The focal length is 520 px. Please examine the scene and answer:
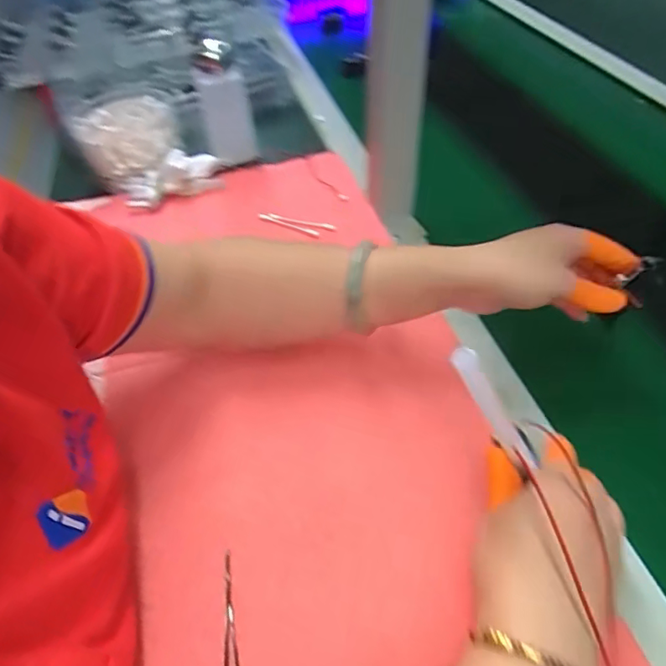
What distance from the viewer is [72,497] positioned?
0.841 feet

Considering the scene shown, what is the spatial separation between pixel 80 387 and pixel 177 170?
361 mm

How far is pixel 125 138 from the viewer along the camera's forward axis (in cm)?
59.5

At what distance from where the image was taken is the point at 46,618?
0.756 feet

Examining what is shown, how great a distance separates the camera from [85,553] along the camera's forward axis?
0.264 meters

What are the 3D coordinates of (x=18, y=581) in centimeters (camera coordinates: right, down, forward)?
(-13.7, 10.9, 22.5)

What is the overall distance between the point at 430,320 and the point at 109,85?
60.9 centimetres

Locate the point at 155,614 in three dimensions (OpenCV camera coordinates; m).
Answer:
(-0.105, 0.167, 0.306)

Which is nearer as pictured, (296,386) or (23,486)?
(23,486)

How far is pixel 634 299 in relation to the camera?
0.347 meters

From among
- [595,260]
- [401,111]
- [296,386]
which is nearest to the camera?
[595,260]

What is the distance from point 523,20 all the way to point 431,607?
994mm

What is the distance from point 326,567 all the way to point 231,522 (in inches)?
2.73

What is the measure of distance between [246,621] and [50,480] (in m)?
0.140

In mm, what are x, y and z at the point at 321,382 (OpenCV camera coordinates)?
(-9, 39, 408)

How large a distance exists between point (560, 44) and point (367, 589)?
873mm

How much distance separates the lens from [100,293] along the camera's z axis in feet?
0.961

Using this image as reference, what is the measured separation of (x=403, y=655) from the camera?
0.284 meters

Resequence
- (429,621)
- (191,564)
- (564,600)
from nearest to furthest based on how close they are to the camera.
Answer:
(564,600) → (429,621) → (191,564)

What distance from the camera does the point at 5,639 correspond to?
0.211 metres

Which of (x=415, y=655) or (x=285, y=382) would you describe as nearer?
(x=415, y=655)

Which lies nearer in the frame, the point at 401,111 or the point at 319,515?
the point at 319,515

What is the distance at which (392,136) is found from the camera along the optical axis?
76.8cm
